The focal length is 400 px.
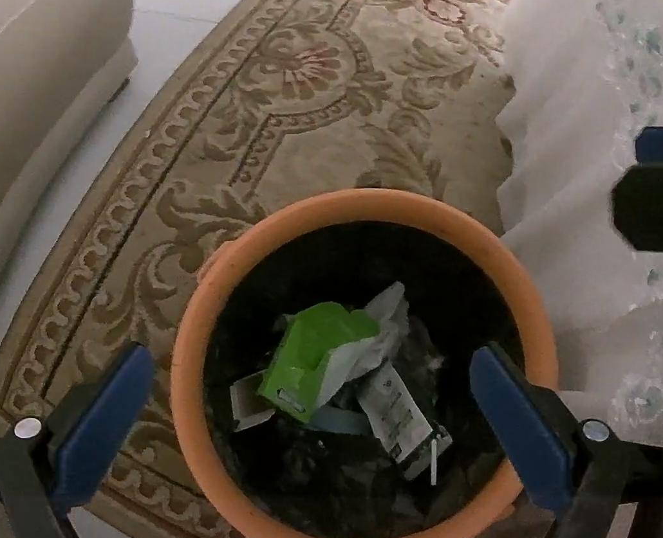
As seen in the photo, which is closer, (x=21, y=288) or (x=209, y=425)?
(x=209, y=425)

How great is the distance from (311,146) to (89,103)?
34.9cm

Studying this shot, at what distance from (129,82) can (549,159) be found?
0.668 metres

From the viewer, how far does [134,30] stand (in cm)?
63.0

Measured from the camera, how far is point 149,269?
1.583ft

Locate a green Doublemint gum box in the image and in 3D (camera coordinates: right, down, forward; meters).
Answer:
(313, 359), at (-0.015, 0.078, 0.337)

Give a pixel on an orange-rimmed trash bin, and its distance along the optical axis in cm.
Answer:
(367, 204), 26.4 cm

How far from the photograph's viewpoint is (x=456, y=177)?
0.582 meters

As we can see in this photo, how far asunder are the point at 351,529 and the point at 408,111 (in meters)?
0.595

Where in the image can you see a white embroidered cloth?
[644,69]

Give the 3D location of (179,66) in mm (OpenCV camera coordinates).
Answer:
(-267, -357, 598)

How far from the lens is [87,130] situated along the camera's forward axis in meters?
0.536

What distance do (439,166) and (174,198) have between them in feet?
1.307

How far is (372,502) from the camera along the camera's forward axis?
0.240 metres

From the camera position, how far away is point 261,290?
295mm

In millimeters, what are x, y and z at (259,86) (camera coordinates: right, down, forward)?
(-117, -300, 596)

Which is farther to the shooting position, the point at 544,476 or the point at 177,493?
the point at 177,493

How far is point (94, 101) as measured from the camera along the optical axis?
483 mm

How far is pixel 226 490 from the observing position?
0.197m

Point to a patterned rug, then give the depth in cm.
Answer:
(335, 69), 62.6 cm

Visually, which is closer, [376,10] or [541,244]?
[541,244]
